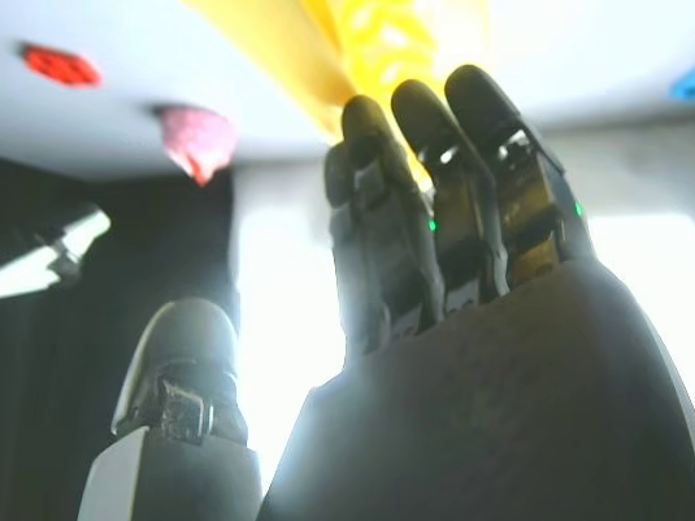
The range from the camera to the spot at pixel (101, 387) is 65 cm.
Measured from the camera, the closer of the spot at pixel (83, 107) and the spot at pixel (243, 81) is the spot at pixel (243, 81).
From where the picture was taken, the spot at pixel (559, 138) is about 39 cm away.
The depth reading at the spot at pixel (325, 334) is 50 cm.
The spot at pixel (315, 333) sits 51 cm from the camera.
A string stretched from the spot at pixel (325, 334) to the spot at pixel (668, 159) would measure 39 cm.
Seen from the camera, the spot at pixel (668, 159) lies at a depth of 35 cm.
